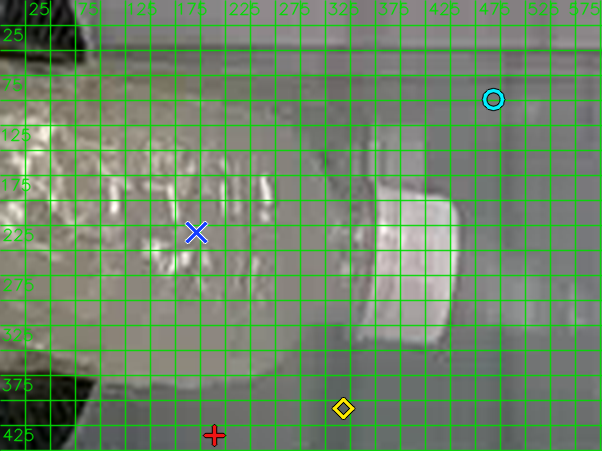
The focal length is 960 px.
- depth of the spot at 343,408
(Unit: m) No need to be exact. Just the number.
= 0.46
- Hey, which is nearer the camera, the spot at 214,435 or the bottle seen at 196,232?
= bottle seen at 196,232
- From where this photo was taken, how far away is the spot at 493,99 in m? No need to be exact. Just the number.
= 0.45
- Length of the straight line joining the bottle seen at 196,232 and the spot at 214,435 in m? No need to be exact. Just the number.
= 0.31
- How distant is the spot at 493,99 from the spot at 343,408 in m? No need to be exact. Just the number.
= 0.16
